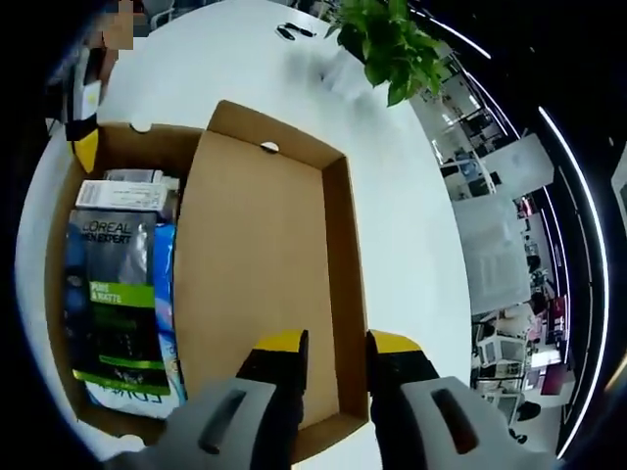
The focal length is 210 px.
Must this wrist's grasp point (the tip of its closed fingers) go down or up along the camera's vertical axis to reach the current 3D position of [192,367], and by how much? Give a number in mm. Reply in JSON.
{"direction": "down", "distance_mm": 38}

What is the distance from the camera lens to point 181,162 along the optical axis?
0.584 feet

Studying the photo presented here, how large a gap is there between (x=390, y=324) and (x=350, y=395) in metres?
0.196

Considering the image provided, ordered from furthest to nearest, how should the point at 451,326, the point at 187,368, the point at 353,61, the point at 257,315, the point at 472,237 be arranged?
the point at 472,237
the point at 451,326
the point at 353,61
the point at 257,315
the point at 187,368

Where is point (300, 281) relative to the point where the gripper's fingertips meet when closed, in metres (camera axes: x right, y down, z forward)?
(-0.035, -0.014, 0.062)

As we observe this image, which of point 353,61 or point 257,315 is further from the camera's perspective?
point 353,61

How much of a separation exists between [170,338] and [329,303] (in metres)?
0.160

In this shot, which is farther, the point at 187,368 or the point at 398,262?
the point at 398,262

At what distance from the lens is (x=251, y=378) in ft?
0.205

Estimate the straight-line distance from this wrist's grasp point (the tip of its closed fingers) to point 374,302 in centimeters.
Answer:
22.7

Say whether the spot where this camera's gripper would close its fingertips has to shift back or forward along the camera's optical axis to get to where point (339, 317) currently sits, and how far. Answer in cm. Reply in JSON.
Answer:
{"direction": "forward", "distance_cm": 7.0}

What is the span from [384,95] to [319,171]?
72.4 cm

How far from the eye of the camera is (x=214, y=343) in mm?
121

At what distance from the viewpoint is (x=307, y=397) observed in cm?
15.6

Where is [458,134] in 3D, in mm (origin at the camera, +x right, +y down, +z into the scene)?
(3458, -2685, 4047)

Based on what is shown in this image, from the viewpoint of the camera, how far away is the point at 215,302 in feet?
0.434

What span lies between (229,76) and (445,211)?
2.427 ft

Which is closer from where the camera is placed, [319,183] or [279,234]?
[279,234]

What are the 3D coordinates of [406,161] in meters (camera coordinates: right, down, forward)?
(0.243, -0.233, 0.562)

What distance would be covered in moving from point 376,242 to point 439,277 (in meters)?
0.253

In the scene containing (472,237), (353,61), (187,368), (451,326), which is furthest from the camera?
(472,237)

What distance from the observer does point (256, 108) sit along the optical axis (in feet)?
1.018

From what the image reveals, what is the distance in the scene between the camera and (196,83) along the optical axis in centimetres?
24.8

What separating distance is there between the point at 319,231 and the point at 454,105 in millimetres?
6561

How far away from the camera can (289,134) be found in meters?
0.190

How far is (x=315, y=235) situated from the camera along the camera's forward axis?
0.217m

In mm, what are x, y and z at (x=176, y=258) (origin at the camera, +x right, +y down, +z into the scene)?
(-108, 15, 121)
